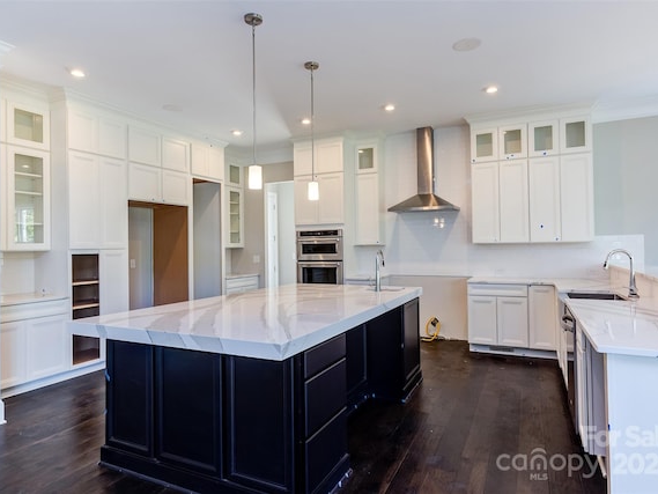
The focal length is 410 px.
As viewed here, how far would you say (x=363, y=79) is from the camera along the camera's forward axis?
12.4 ft

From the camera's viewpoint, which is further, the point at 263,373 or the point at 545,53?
the point at 545,53

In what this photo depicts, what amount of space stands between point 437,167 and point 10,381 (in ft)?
17.0

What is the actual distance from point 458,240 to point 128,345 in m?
4.25

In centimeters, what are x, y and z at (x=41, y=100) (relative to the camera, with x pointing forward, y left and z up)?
(402, 284, 145)

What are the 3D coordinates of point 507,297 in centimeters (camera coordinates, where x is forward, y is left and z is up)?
(464, -204, -58)

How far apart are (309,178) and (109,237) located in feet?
8.58

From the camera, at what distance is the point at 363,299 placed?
119 inches

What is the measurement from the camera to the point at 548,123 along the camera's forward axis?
4625 millimetres

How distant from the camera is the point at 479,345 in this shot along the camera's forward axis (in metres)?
4.84

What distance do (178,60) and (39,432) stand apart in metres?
3.00

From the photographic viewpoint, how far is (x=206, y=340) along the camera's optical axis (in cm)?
186

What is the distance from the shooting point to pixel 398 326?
3.40 m

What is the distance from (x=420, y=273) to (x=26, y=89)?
4.87 metres

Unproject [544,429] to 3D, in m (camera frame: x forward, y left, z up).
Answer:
(2.82, -1.50, -1.27)

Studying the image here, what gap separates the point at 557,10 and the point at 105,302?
475cm

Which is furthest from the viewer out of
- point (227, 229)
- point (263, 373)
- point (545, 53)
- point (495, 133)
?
point (227, 229)

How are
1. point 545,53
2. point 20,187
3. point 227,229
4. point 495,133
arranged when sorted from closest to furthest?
point 545,53 → point 20,187 → point 495,133 → point 227,229

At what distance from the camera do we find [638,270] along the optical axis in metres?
3.57

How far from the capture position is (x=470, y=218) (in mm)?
5324

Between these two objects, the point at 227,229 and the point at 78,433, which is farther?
the point at 227,229

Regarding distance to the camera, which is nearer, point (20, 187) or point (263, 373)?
point (263, 373)

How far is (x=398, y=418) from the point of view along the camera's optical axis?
3052 millimetres
